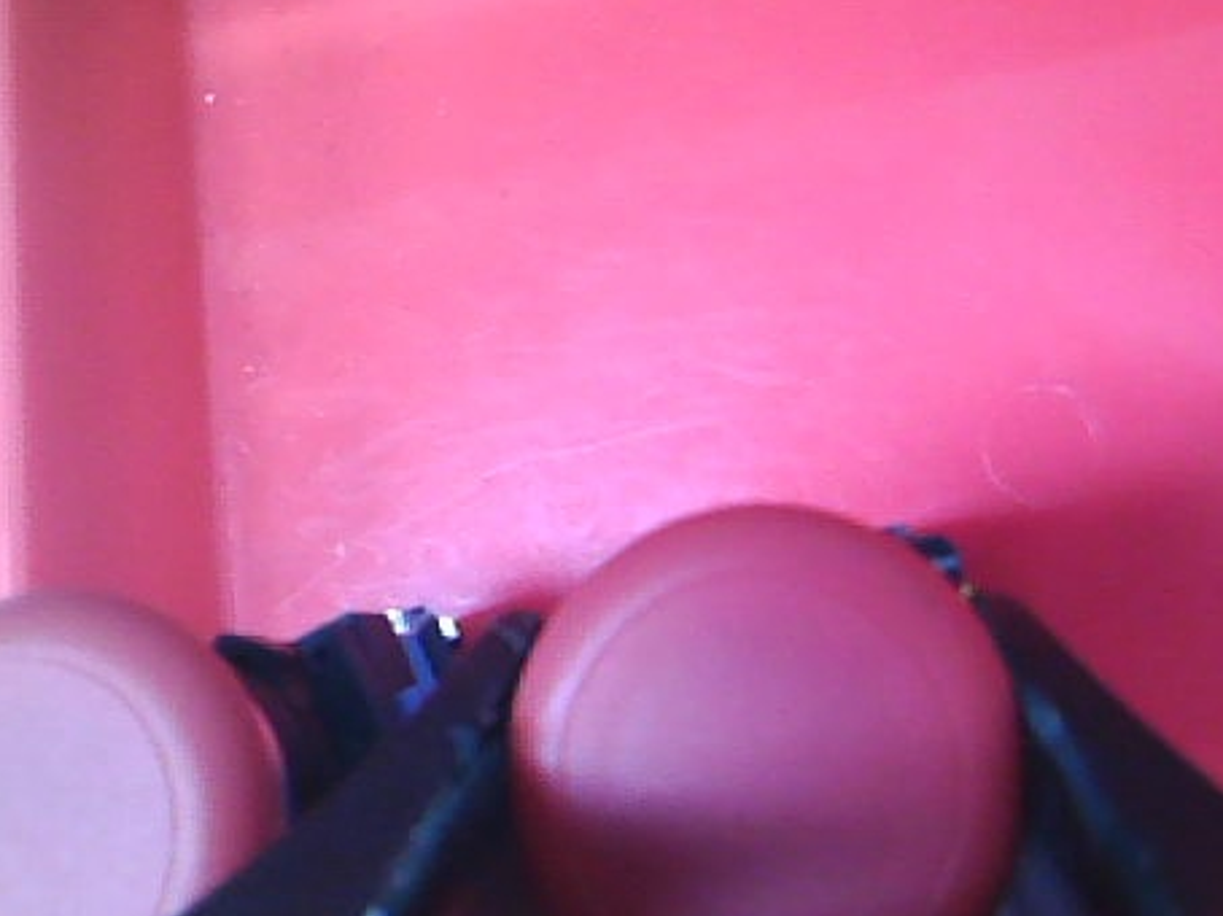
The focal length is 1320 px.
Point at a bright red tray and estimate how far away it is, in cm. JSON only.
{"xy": [971, 136], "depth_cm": 18.7}
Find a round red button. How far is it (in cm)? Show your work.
Position in the image: (769, 766)
Edge pixels: (515, 765), (1025, 765)
Size in pixels = 1025 - 515 = 510 px
Real size ≈ 3.4 cm
Distance from the camera = focal length × real size / size in pixels = 1320 × 3.4 / 510 = 8.8 cm
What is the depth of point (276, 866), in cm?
7.6
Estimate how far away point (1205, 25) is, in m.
0.187
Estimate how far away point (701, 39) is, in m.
0.195
